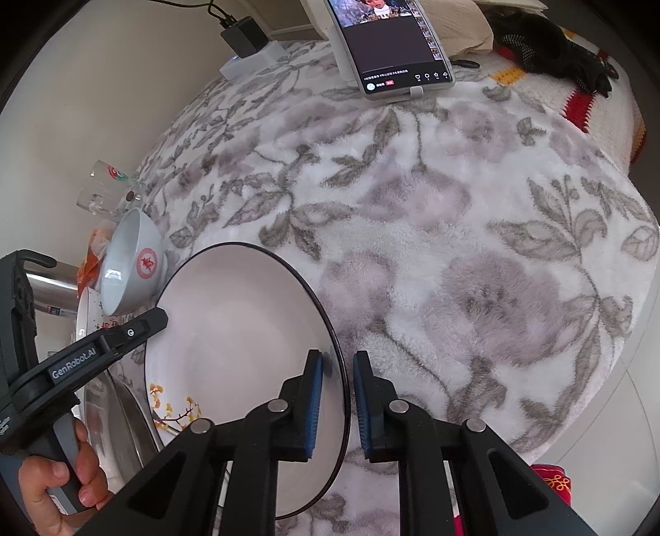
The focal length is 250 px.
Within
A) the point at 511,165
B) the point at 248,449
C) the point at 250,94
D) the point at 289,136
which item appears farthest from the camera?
the point at 250,94

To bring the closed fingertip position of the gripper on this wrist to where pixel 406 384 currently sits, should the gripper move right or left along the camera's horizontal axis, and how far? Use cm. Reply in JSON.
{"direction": "right", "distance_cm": 3.5}

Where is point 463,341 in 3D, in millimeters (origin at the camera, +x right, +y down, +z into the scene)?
(64, 25, 112)

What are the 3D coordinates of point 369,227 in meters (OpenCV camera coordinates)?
(0.020, -0.036, 0.142)

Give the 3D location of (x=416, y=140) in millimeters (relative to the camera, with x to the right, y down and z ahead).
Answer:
(55, -100, 142)

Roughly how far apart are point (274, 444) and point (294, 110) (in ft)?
0.832

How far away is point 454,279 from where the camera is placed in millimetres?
119

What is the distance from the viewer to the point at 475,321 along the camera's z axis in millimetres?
111

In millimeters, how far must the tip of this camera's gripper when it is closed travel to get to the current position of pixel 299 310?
34

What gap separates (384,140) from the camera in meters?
0.151

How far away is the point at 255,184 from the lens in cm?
18.8

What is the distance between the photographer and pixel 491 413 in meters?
0.098

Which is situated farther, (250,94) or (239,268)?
(250,94)

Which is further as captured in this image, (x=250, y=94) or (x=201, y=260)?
(x=250, y=94)

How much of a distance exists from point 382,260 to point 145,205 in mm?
366

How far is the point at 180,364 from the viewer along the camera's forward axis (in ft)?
0.579

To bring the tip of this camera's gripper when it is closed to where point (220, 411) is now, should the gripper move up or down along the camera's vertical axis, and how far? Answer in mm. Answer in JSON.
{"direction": "down", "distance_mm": 52}

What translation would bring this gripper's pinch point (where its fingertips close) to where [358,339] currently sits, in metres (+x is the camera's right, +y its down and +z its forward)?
(0.012, -0.010, 0.003)

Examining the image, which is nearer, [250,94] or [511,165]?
[511,165]

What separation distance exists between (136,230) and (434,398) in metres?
0.308

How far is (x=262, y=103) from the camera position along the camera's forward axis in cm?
22.4

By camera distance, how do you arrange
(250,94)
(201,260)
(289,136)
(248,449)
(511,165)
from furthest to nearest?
(250,94)
(289,136)
(201,260)
(511,165)
(248,449)

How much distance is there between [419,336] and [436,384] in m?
0.027

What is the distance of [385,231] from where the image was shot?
0.138m

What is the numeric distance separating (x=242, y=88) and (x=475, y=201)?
35.4 cm

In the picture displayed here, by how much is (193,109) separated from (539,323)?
21.72 inches

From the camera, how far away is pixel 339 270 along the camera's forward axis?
14.5cm
